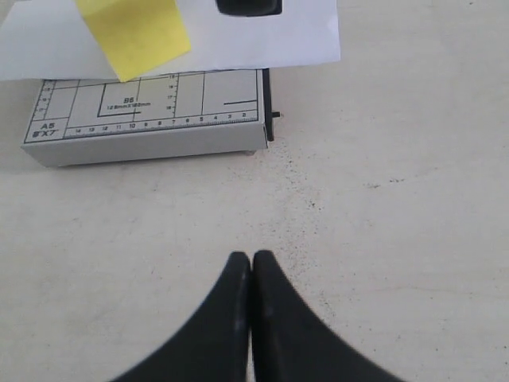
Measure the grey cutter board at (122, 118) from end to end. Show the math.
True span ~ 17.9 cm
Opposite edges: (29, 124), (265, 111)
Span in the image = sqrt((265 - 29)**2 + (124 - 111)**2) = 236 px
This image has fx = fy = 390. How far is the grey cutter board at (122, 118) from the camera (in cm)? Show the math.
Depth = focal length * true span / span in the image = 390 * 17.9 / 236 = 29.6 cm
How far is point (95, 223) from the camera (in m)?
0.288
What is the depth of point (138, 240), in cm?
27.6
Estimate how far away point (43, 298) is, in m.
0.265
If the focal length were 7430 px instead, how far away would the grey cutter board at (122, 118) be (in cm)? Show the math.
Depth = focal length * true span / span in the image = 7430 * 17.9 / 236 = 563.5 cm
